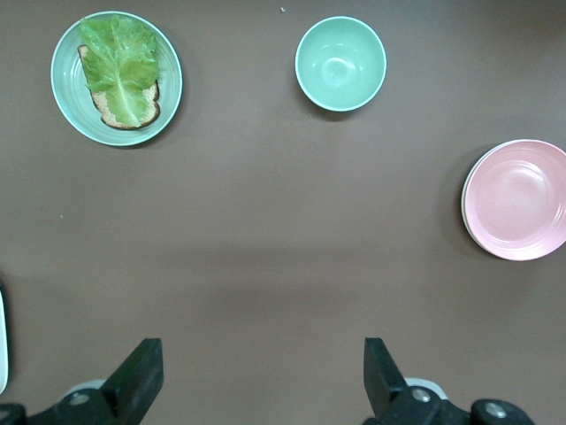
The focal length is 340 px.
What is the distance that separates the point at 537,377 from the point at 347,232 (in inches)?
17.49

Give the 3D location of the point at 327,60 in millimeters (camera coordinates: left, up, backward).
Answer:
(-65, 243, -534)

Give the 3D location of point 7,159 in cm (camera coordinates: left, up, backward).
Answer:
(45.7, 9.3, -55.8)

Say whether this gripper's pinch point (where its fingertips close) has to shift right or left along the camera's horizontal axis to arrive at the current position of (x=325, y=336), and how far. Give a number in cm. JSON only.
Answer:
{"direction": "right", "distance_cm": 7.9}

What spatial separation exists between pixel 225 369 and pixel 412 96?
56.6cm

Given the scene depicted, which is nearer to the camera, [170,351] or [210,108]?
[210,108]

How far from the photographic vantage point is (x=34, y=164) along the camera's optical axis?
22.05 inches

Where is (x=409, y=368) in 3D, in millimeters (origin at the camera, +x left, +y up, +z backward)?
(-223, -274, -613)

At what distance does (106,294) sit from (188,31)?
458 mm

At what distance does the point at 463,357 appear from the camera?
61.2cm

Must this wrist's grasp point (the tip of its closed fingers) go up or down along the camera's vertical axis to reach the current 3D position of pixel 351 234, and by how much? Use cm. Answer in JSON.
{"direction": "up", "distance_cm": 3.2}

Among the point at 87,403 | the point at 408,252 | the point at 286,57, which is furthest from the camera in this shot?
the point at 408,252

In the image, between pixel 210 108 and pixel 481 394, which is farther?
pixel 481 394

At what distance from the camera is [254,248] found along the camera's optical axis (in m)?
0.581

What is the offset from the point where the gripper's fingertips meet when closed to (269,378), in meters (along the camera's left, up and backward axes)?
(0.019, -0.227, -0.446)

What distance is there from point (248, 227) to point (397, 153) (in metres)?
0.277

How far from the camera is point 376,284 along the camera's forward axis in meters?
0.593

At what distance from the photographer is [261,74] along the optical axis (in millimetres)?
550

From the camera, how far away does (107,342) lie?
1.960ft

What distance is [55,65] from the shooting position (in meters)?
0.527

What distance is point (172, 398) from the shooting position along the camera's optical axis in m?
0.611

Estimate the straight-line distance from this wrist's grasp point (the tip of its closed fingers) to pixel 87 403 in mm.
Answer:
80

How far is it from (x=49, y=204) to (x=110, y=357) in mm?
283

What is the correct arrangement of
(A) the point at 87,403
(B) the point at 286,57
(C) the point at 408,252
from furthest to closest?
(C) the point at 408,252, (B) the point at 286,57, (A) the point at 87,403

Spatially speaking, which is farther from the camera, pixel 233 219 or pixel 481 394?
pixel 481 394

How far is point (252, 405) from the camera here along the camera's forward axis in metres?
0.615

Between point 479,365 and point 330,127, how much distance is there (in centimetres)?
50.1
